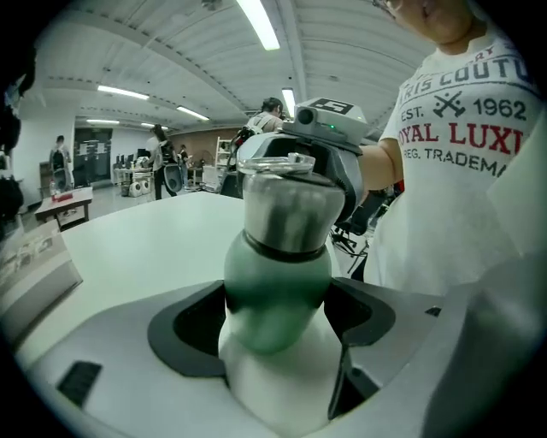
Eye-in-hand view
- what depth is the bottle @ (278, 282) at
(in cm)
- 7.2cm
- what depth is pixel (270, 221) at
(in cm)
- 6.9cm
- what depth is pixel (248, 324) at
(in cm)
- 8.7cm
